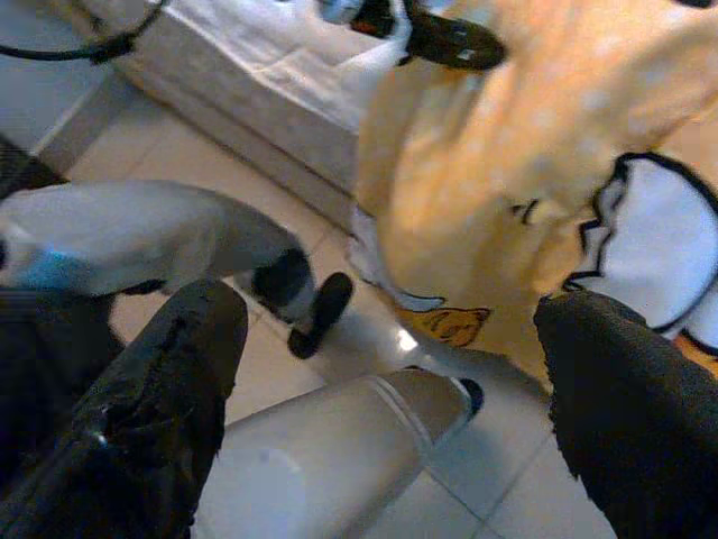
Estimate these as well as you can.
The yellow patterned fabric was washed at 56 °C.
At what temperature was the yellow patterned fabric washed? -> 56 °C
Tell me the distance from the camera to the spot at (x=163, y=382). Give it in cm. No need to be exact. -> Approximately 7cm
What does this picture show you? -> It shows a blurry view past two dark gripper fingers of a yellow patterned cloth, a pale cylindrical object and a light tiled floor.
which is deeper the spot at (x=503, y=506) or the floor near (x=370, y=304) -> The floor near (x=370, y=304)
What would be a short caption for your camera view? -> Yellow patterned fabric above a tiled floor
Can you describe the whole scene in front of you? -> Two dark gripper fingers reach in from the lower edge over a light tiled floor. A yellow patterned fabric with a white, black-outlined shape hangs on the right, and a pale cylindrical object is at the bottom. On the left there is a light grey, curved shape, and the image is somewhat blurry.
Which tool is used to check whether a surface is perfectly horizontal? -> A spirit level
